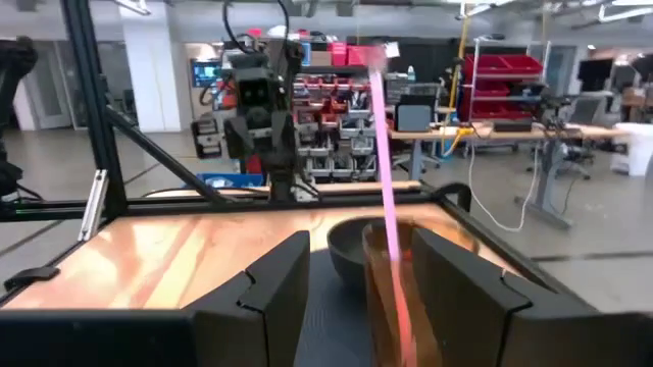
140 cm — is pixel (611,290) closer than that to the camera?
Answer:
Nope.
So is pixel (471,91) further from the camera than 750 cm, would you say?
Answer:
Nope.
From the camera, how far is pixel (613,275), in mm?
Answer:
It's roughly 2005 mm from the lens.
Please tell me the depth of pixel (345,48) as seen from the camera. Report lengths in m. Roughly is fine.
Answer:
That's 2.20 m.
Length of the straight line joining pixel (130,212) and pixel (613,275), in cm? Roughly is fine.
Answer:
Straight line: 259 cm.
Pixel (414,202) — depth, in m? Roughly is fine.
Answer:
The camera is 0.77 m from pixel (414,202).
